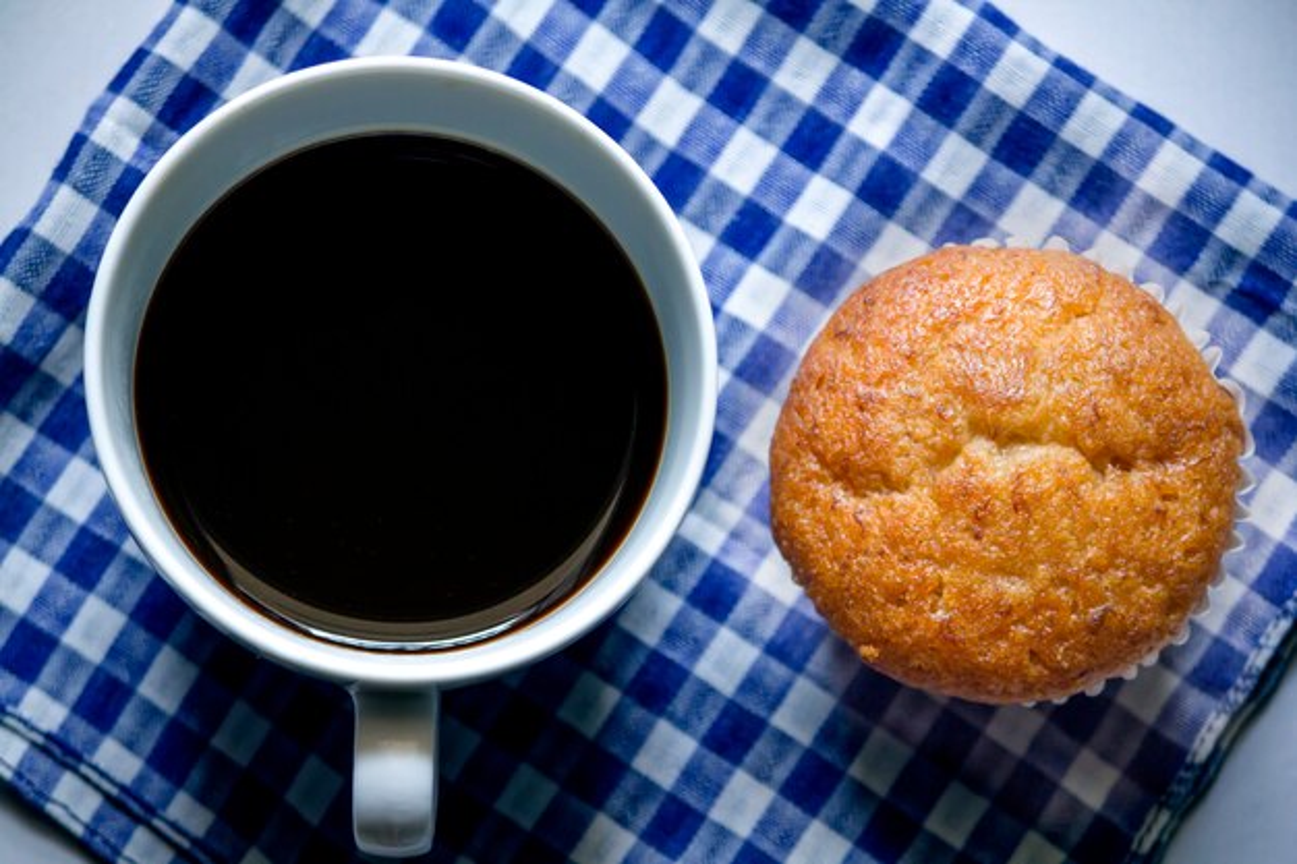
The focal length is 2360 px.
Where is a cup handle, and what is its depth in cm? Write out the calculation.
Location: (394, 771)
Opposite edges: (394, 856), (396, 690)
Size in the image = sqrt((396 - 394)**2 + (856 - 690)**2) = 166 px
Actual size ~ 2.3 cm
Depth = focal length * actual size / size in the image = 2360 * 2.3 / 166 = 32.7 cm
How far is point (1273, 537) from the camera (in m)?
0.388
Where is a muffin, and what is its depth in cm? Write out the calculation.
Location: (1003, 475)
Opposite edges: (771, 450), (1231, 496)
Size in the image = sqrt((1231 - 771)**2 + (496 - 450)**2) = 462 px
Actual size ~ 7.1 cm
Depth = focal length * actual size / size in the image = 2360 * 7.1 / 462 = 36.3 cm
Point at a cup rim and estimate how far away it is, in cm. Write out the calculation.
Location: (396, 659)
Opposite edges: (222, 106), (533, 659)
Size in the image = sqrt((533 - 222)**2 + (659 - 106)**2) = 634 px
Actual size ~ 8.7 cm
Depth = focal length * actual size / size in the image = 2360 * 8.7 / 634 = 32.4 cm
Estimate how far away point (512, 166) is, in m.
0.342
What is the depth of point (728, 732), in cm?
38.9
